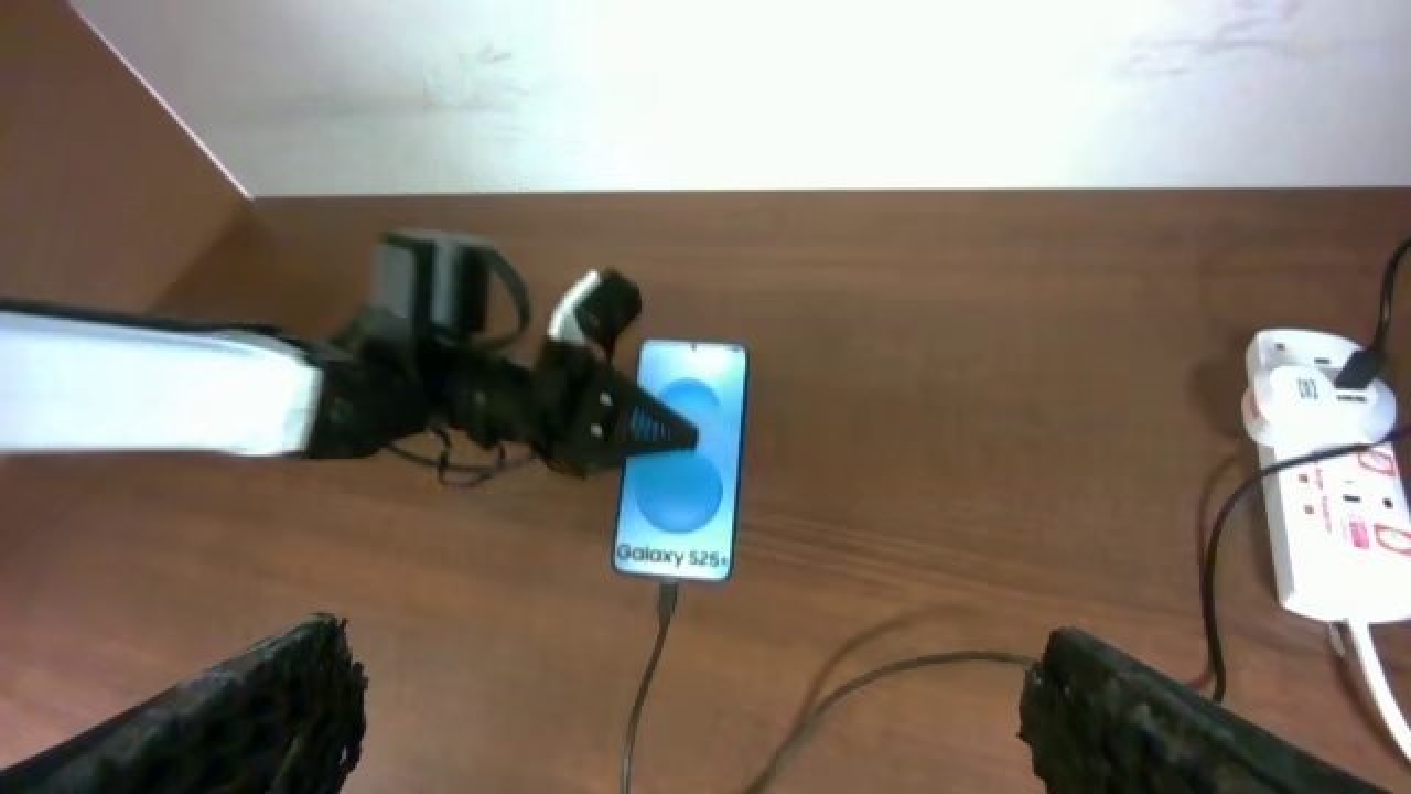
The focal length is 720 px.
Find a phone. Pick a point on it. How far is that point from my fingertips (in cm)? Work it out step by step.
Where the fingertips would meet: pixel (697, 658), depth ≈ 9.5 cm
Phone: pixel (677, 503), depth ≈ 46.5 cm
Forward = object depth − fingertip depth = 46.5 − 9.5 = 37.0 cm
Right of the fingertips ≈ -1.4 cm
Down from the fingertips ≈ 3.6 cm
Straight-line distance = √(forward² + right² + down²) = √(37.0² + (-1.4)² + 3.6²) = 37.2 cm
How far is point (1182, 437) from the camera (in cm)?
50.4
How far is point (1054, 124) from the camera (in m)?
0.632
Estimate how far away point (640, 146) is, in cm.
77.7
